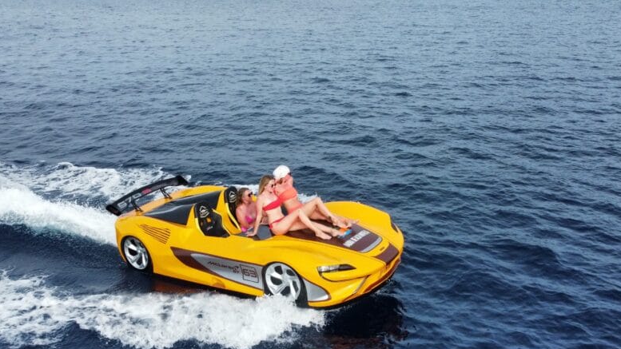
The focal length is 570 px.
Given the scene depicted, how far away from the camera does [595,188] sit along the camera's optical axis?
51.5ft

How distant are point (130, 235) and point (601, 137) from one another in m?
16.6

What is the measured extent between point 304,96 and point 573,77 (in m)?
14.3

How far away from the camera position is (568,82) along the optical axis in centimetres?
2862

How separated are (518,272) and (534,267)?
44 cm

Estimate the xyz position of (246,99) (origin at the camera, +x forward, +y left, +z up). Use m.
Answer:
(27.32, 3.07, 3.61)

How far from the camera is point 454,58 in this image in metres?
37.0

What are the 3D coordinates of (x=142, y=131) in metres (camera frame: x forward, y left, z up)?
(22.38, 6.60, 1.70)

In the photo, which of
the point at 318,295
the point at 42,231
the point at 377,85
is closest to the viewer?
the point at 318,295

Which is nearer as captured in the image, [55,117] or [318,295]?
[318,295]

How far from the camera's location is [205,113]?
2489cm

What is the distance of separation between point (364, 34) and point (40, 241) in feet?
142

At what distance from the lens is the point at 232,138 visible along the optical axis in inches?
836

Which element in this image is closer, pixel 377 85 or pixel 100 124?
pixel 100 124

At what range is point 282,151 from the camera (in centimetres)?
1969

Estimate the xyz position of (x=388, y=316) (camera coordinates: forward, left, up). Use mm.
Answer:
(10185, -1414, -2567)

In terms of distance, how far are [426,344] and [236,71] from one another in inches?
1078

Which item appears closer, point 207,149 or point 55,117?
point 207,149

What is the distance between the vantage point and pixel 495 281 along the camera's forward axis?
36.8 feet

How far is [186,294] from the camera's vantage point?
35.0 ft

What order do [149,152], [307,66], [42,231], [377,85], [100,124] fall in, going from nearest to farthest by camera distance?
1. [42,231]
2. [149,152]
3. [100,124]
4. [377,85]
5. [307,66]

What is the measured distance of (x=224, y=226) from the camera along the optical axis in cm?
1114

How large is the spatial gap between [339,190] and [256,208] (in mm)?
5255
